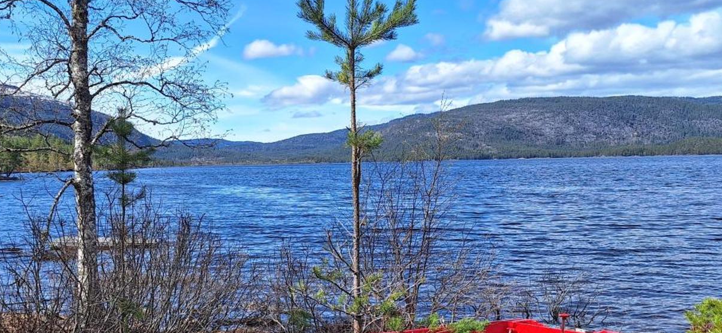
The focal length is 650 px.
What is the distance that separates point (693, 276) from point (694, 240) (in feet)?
27.9

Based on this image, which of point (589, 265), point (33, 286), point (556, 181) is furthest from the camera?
point (556, 181)

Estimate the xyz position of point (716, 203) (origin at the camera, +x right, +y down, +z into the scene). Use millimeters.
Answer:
(23691, 2573, 47418)

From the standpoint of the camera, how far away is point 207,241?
10.6m

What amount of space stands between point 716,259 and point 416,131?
14.0 meters

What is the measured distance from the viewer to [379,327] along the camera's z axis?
34.1 ft

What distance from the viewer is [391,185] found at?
12.6 m

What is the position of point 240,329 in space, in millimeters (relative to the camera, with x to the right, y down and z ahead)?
(-1912, 2595, 10039)

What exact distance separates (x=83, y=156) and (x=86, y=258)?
5.97ft

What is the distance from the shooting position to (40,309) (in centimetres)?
683

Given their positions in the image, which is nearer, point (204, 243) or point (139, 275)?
point (139, 275)

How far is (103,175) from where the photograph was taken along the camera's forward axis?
46.8ft

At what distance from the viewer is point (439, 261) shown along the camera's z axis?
18.1m

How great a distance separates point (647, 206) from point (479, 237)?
2207 centimetres

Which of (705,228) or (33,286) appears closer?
(33,286)

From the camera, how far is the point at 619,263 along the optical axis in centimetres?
2282

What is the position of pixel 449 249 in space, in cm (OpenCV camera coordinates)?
(304, 293, 2338)

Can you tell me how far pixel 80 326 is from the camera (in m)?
6.84

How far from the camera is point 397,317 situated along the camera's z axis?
7.59 metres

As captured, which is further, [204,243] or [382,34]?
[204,243]

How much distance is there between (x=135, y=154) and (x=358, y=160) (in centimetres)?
845

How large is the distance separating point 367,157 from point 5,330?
4.82 m

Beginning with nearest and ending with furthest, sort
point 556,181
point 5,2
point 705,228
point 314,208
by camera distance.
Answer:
point 5,2 → point 705,228 → point 314,208 → point 556,181
